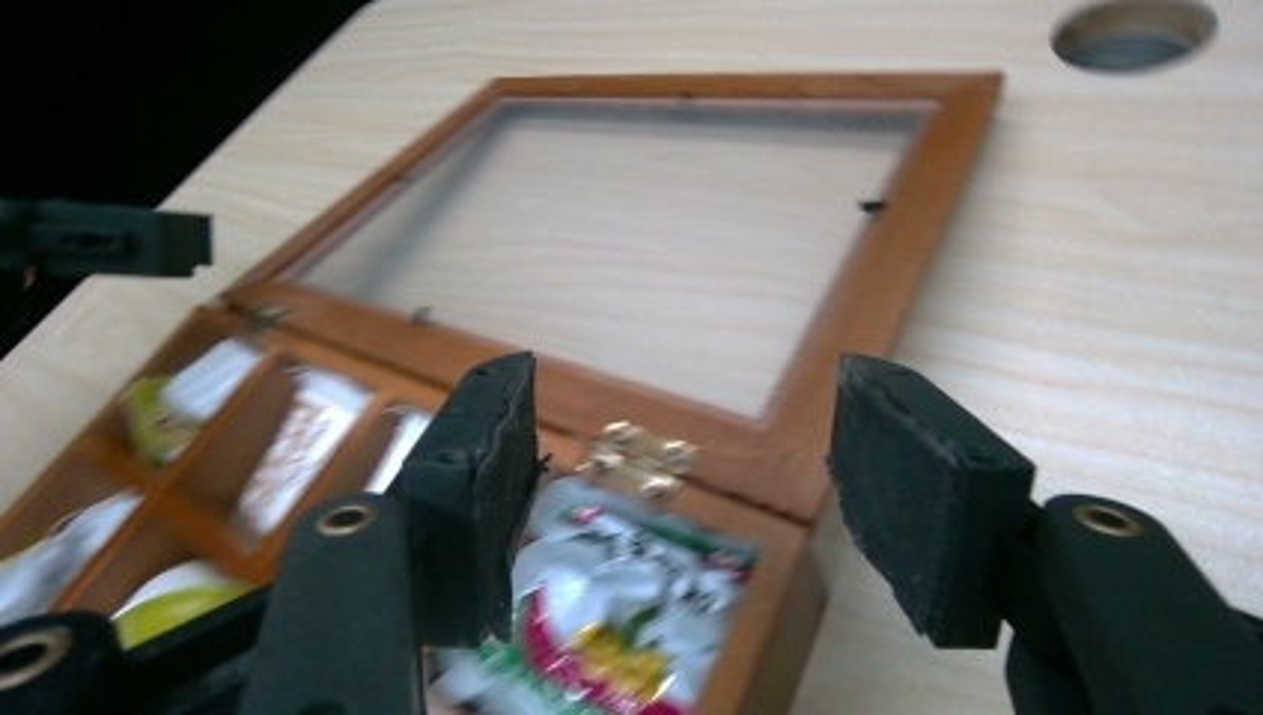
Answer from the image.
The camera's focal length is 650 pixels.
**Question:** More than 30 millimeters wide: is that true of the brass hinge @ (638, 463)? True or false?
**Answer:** False

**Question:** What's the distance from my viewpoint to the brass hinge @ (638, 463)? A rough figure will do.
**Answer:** Around 15 centimeters

